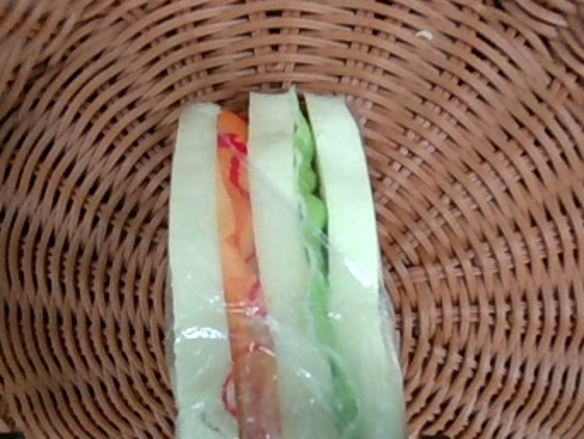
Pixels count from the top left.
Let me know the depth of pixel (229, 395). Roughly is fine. 14 cm.
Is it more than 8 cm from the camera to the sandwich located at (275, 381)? Yes.
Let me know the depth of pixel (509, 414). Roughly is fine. 21 cm.
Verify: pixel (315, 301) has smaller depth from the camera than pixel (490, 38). Yes.
